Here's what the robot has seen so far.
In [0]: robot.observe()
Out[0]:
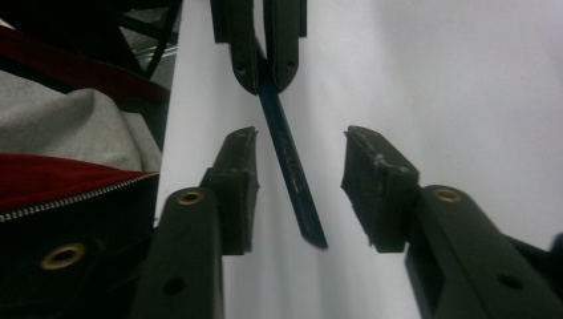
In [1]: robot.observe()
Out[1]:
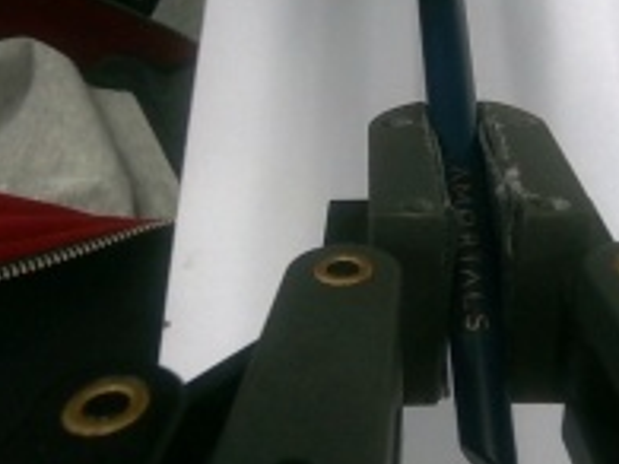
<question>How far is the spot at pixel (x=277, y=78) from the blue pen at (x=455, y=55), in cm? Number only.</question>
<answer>14.4</answer>
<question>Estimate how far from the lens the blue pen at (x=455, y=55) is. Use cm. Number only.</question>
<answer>10.2</answer>
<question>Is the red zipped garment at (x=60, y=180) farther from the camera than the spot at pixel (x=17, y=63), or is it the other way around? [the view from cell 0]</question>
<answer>spot at pixel (x=17, y=63)</answer>
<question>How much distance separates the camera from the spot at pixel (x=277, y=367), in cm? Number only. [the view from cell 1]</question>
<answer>6.3</answer>
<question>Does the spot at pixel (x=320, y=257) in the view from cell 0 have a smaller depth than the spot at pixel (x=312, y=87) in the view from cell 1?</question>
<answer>yes</answer>
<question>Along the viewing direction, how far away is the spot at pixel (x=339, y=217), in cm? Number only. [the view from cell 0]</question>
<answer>16.6</answer>
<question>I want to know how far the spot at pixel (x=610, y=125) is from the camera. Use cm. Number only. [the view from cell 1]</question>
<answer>18.0</answer>
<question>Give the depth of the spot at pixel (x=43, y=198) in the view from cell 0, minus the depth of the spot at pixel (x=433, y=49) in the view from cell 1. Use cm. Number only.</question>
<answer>6.6</answer>
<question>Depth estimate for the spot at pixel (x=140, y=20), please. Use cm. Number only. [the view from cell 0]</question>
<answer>121.9</answer>
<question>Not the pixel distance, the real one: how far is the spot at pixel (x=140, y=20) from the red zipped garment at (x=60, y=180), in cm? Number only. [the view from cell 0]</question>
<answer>128.3</answer>
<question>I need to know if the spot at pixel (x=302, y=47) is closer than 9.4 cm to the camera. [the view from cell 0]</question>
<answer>no</answer>
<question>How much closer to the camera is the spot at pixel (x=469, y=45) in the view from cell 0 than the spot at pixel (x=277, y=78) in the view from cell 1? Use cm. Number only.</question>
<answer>4.9</answer>
